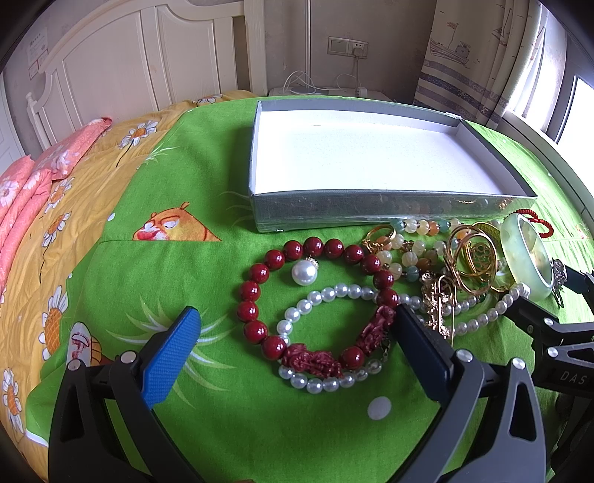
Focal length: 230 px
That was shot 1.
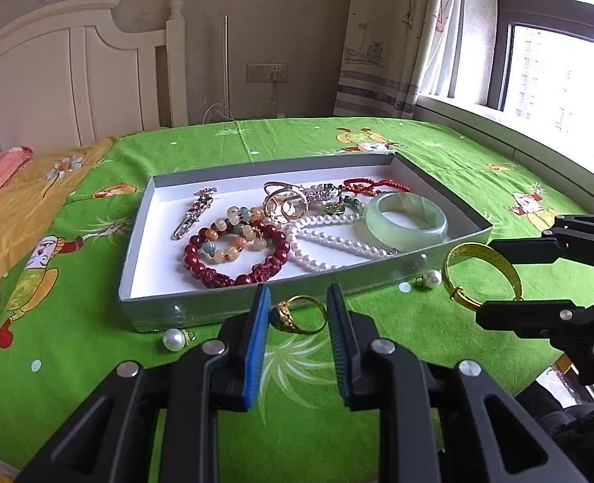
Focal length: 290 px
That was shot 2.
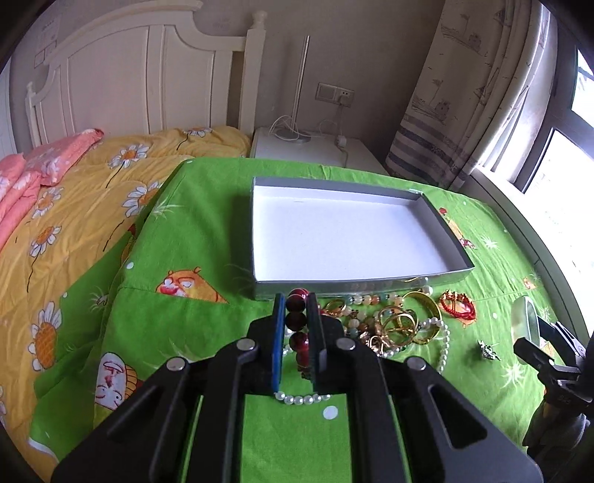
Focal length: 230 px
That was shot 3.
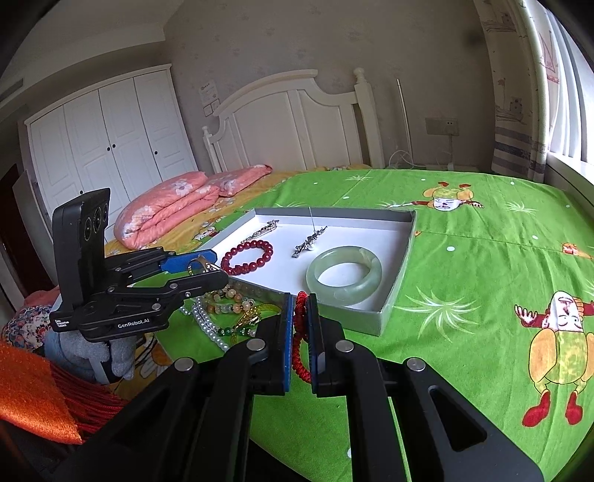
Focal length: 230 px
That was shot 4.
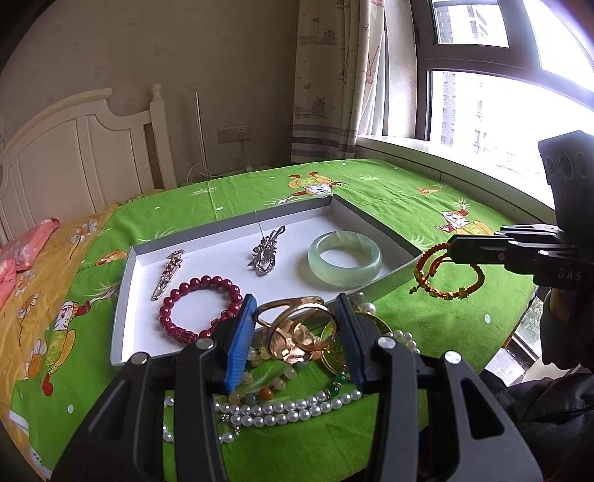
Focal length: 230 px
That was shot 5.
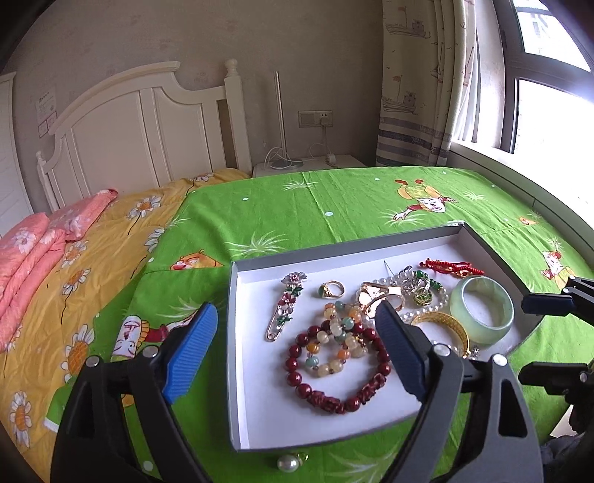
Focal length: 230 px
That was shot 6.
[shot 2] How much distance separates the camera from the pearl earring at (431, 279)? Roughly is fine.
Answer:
0.20 m.
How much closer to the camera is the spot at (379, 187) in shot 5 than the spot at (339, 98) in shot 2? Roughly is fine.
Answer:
0.54 m.
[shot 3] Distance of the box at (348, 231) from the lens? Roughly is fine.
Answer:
0.30 m.
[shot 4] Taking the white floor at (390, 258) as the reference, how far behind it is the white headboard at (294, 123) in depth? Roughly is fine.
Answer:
1.07 m.
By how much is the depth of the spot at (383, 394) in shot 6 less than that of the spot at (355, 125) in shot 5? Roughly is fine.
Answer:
0.60 m.
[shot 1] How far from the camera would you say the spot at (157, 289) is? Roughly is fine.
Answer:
0.12 m.
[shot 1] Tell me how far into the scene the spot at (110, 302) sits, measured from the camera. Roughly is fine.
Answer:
0.11 m.
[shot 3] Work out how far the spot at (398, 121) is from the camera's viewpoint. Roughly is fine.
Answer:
0.97 m.
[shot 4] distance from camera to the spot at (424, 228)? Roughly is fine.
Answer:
0.28 m.
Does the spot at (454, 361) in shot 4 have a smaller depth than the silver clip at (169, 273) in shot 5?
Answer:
Yes.
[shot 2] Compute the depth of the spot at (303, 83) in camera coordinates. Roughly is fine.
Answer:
1.16 m.
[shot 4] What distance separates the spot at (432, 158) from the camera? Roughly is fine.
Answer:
0.98 m.
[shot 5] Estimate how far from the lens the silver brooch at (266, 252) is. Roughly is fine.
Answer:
0.25 m.
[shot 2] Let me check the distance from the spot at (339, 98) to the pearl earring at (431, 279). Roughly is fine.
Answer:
0.98 m.
